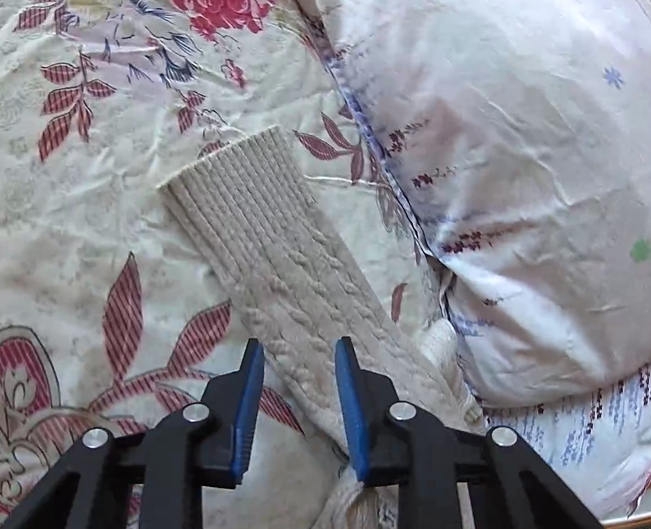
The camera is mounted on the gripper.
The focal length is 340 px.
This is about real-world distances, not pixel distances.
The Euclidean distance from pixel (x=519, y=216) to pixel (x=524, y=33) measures 13cm.
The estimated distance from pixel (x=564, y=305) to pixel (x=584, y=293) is 2cm.
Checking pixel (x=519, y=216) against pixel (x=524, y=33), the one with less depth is pixel (x=524, y=33).
